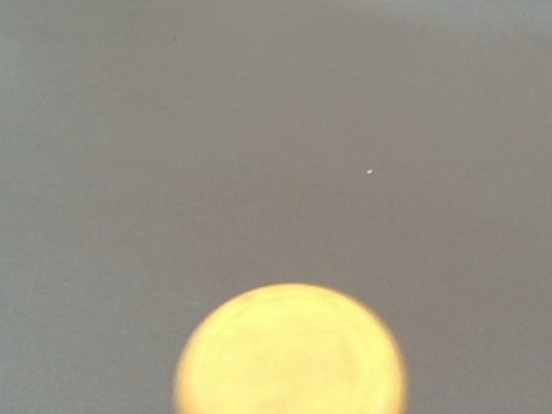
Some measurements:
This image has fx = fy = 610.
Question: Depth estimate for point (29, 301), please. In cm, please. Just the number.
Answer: 22.2

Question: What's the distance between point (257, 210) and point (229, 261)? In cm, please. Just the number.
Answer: 3.3

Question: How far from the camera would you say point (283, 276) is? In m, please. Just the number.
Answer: 0.228

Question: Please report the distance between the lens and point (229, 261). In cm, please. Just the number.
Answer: 23.6

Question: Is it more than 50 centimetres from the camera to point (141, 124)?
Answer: No.

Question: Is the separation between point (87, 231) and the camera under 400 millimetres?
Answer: Yes.

